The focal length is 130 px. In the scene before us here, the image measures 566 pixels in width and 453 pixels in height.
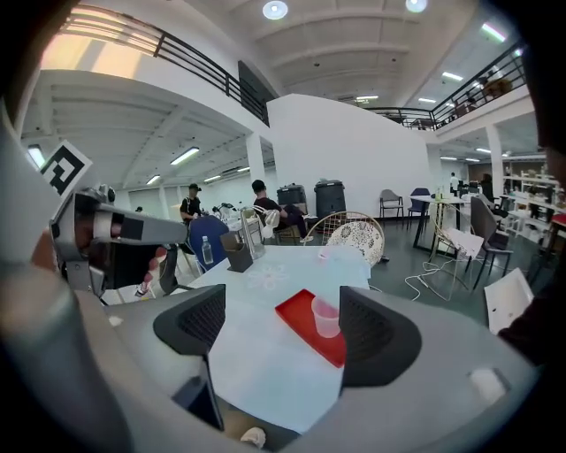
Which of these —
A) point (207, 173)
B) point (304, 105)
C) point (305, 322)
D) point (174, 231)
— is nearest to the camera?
point (174, 231)

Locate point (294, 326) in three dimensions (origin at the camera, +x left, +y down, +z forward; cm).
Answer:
(-2.8, 22.8, 25.3)

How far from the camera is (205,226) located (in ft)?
3.961

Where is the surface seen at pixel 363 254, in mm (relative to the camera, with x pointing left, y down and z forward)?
(-518, 195, 751)

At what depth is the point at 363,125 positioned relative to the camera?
2.356 metres

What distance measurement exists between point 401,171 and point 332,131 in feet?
6.027

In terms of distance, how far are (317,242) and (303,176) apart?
1758 millimetres

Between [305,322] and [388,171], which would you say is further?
[388,171]

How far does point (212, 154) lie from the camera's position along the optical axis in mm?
3557

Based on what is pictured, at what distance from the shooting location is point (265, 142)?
318.5 centimetres

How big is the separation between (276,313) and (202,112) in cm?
257.0

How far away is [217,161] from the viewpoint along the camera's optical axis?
436.1 centimetres

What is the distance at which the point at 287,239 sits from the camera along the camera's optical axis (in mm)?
2473

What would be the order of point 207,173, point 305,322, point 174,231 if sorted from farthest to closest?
1. point 207,173
2. point 305,322
3. point 174,231

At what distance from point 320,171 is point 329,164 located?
26.3 centimetres

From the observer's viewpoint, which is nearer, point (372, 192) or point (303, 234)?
point (303, 234)

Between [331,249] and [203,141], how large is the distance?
3.807 metres

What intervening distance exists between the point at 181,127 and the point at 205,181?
3.690 meters

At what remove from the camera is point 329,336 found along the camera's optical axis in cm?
20.8

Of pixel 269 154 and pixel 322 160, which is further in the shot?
pixel 269 154

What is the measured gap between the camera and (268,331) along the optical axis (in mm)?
249

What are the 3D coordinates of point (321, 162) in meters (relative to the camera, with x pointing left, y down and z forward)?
(-0.941, -1.436, 2.915)

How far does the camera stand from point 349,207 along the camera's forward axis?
2.886 meters
